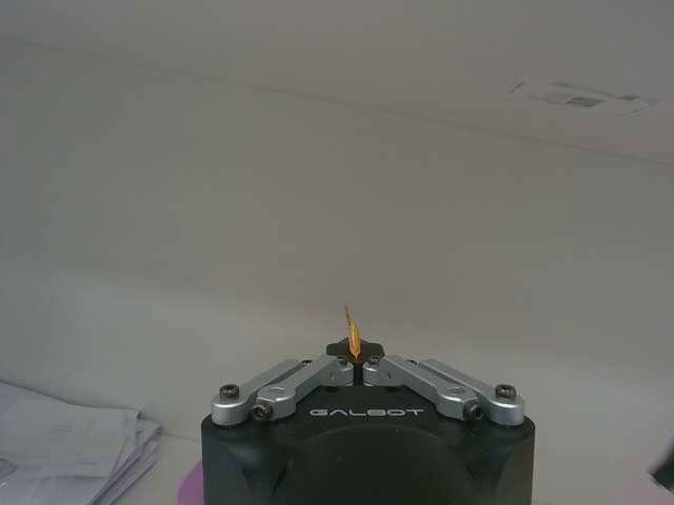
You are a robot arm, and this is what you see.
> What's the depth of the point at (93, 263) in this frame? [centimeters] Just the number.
40.5
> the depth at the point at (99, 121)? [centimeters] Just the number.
38.2
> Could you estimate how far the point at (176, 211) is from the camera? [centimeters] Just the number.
39.6
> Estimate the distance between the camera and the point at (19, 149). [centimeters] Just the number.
38.5
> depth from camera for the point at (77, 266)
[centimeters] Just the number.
40.5
